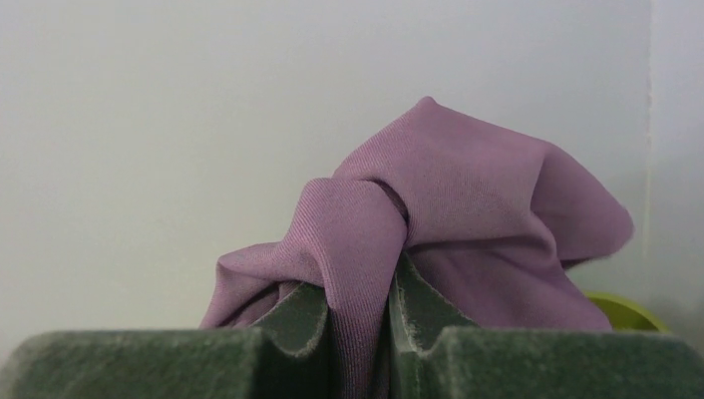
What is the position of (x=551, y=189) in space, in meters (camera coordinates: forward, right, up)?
(0.149, 0.070, 0.004)

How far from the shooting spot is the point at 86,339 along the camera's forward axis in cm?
3.5

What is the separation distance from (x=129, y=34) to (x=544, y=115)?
1.113 feet

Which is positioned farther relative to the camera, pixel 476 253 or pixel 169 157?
pixel 169 157

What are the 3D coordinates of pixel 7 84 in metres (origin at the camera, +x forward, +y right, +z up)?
(0.334, -0.259, 0.086)

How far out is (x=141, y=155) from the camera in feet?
1.24

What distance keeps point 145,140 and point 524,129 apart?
1.079ft

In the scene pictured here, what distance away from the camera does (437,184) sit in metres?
0.12

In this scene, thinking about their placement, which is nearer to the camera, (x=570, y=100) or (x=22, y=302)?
(x=570, y=100)

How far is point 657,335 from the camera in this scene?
3.4cm

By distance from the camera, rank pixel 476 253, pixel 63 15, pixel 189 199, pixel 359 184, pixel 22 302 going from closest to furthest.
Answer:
1. pixel 359 184
2. pixel 476 253
3. pixel 63 15
4. pixel 189 199
5. pixel 22 302

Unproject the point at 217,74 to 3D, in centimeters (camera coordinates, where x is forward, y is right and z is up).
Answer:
(33.8, -10.3, 9.6)

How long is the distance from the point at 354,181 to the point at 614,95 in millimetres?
353

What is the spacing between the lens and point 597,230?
15.6 cm

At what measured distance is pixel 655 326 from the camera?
0.41 metres

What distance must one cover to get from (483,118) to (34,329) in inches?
21.61

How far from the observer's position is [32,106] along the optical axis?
34.5cm

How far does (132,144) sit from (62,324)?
0.28m

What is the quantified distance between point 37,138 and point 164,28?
0.15 metres

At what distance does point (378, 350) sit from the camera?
0.09 metres

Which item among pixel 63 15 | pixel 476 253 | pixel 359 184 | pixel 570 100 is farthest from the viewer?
pixel 570 100

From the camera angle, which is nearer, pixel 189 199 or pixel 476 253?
pixel 476 253

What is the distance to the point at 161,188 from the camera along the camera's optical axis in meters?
0.40
